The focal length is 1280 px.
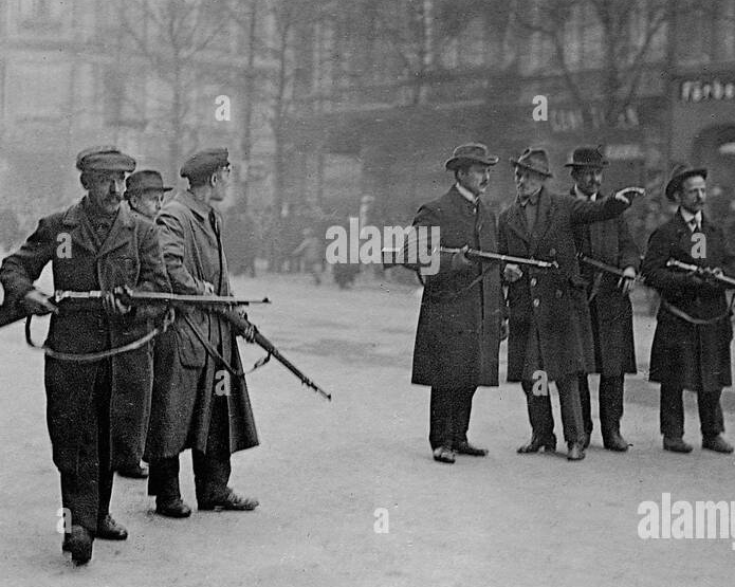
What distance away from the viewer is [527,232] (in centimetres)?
670

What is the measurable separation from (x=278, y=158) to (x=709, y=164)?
17.3 ft

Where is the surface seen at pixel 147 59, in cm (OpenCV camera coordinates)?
(-115, -123, 672)

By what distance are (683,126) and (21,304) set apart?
743 cm

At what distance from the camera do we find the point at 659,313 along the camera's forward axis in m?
7.00

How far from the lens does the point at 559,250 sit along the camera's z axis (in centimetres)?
669

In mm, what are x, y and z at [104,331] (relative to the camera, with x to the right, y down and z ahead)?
(-937, 136, 4562)

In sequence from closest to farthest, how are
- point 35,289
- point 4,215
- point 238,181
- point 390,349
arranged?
point 35,289 < point 4,215 < point 238,181 < point 390,349

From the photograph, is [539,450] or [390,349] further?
[390,349]

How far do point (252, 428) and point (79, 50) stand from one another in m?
2.31

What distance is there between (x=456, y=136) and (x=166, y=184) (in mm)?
3235

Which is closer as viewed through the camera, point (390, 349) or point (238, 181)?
point (238, 181)

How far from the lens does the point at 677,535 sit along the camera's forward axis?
16.4 ft

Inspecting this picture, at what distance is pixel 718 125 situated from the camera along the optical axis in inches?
428

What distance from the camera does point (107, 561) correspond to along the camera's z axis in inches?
180

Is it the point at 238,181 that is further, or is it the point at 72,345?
the point at 238,181

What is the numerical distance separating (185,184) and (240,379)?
104 centimetres

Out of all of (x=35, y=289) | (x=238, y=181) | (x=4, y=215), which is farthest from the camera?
(x=238, y=181)

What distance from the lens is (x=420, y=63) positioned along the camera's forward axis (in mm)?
9196

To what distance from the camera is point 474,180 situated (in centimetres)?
646

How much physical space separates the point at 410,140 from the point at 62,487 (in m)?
5.10

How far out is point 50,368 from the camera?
456 centimetres

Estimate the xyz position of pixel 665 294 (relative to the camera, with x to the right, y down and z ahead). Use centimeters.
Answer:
(161, 1, 688)
